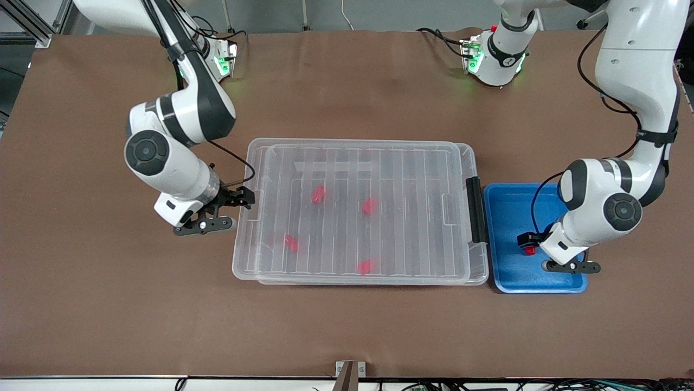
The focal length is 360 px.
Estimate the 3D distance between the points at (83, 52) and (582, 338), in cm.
193.5
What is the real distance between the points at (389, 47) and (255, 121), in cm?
57.0
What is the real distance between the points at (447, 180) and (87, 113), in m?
1.261
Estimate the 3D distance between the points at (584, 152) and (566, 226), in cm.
55.7
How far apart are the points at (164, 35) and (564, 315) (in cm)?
117.4
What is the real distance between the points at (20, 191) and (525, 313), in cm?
161.2
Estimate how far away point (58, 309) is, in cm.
102.9
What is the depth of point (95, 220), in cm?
112.8
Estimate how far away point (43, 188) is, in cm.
116.8
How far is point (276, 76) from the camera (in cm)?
131.9
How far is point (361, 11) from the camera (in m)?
2.524
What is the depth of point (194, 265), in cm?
107.8
